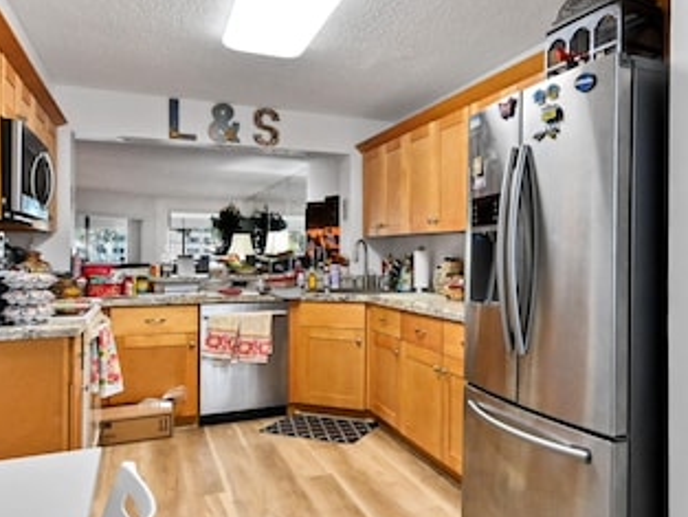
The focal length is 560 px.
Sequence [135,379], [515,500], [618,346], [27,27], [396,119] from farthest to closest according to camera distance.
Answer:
1. [396,119]
2. [135,379]
3. [27,27]
4. [515,500]
5. [618,346]

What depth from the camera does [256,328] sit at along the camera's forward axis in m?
4.11

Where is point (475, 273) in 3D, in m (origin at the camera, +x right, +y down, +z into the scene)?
(0.54, 0.06, 2.20)

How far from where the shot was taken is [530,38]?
3185 mm

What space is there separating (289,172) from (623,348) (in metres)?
4.97

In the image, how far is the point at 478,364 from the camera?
216 cm

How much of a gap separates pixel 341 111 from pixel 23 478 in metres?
4.04

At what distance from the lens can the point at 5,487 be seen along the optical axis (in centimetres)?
117

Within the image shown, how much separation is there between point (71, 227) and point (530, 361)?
358 centimetres

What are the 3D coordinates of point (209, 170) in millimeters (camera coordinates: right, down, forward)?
(-1327, -903, 6119)

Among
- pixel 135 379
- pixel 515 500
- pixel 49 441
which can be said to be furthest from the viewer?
pixel 135 379

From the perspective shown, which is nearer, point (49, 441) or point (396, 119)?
point (49, 441)

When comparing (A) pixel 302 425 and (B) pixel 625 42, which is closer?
(B) pixel 625 42

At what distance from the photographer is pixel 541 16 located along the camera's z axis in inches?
113

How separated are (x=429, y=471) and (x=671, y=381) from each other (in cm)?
185

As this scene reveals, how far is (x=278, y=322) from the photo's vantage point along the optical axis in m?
4.27

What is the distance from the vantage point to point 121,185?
662cm

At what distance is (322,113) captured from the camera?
4.90 metres

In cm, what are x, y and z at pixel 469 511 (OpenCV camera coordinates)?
(52, 102, 219)

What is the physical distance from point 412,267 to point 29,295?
8.81 feet

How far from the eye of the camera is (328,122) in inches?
195

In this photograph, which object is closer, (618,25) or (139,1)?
(618,25)

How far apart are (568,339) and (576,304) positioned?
0.38 ft
